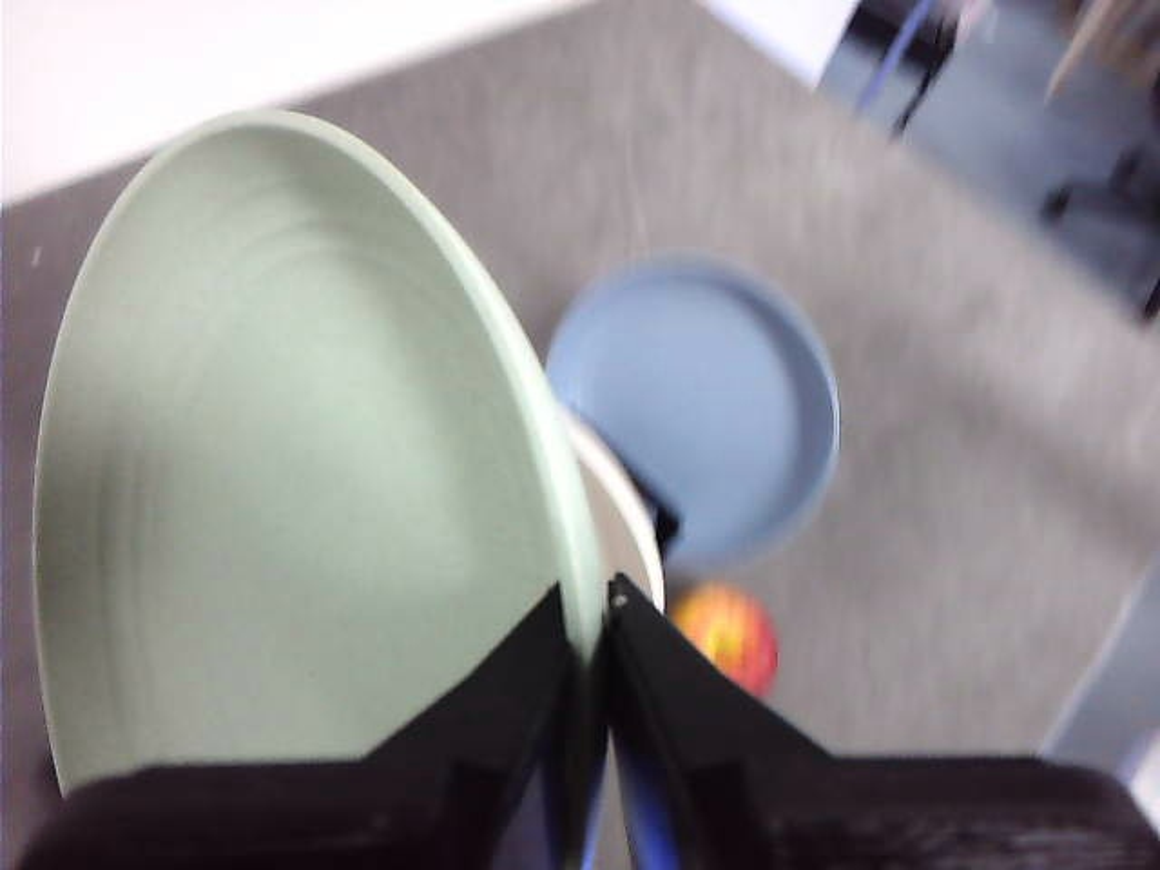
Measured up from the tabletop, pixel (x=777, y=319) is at 0.17 m.
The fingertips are 0.38 m off the tabletop.
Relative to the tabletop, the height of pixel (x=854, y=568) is 0.00 m.
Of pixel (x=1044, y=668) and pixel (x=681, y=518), pixel (x=681, y=518) is higher.
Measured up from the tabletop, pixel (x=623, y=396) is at 0.08 m.
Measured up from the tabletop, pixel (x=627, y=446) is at 0.06 m.
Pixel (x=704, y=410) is 0.10 m above the tabletop.
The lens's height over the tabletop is 0.51 m.
